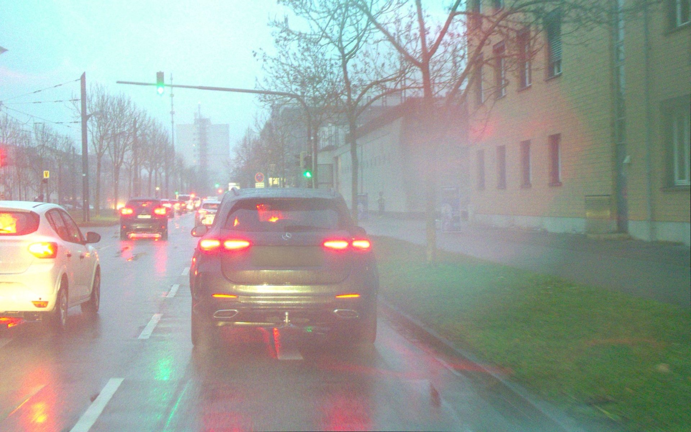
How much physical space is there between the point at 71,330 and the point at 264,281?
2.68 meters

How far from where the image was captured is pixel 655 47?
29.7 meters

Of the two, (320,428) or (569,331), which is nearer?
(320,428)

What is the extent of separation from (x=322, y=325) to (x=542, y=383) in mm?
2655

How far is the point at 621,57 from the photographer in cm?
3228

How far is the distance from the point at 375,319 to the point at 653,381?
3.27m

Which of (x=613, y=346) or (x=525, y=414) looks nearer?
(x=525, y=414)

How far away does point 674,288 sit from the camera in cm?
913

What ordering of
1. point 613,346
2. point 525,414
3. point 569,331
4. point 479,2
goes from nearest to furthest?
point 525,414 → point 613,346 → point 569,331 → point 479,2

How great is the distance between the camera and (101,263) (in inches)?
512

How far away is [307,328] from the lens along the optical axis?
11.3 m

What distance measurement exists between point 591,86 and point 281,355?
2542 centimetres

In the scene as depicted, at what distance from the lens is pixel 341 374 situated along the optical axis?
1132 cm

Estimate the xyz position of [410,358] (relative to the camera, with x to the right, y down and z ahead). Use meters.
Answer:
(0.62, 1.35, 11.41)

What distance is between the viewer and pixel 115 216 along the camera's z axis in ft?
43.1

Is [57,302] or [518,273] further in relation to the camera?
[518,273]

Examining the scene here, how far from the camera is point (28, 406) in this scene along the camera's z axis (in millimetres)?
12746

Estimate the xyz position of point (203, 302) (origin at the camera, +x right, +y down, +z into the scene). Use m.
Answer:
(-1.28, 0.83, 11.35)

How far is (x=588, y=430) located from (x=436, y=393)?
3743mm

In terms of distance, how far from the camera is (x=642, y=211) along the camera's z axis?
30.8 m

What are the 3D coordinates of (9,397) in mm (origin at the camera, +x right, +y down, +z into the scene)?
(-3438, 1903, 12714)

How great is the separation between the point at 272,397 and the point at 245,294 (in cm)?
96

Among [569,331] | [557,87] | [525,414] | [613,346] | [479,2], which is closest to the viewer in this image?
[525,414]
